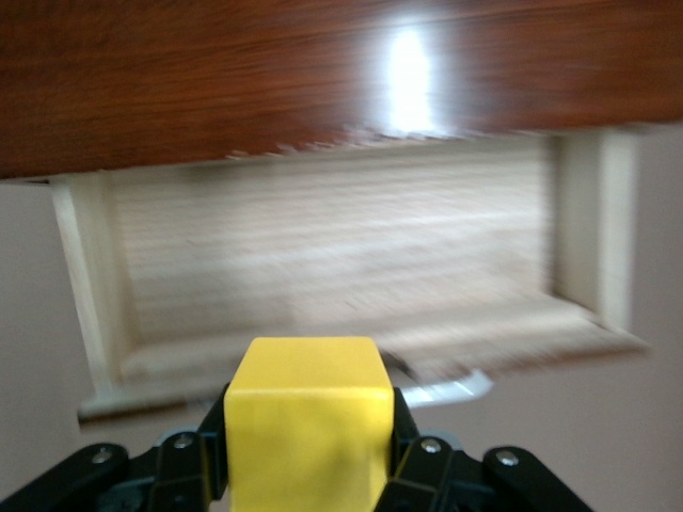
How far into the scene is the spot at (x=387, y=34), counting from the camera?

That's 6.8 inches.

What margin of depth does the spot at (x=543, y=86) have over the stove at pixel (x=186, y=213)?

The camera can't see the stove from here.

I need to know: is the yellow block at pixel (x=307, y=428) over 10 inches from the camera? (yes/no)

no

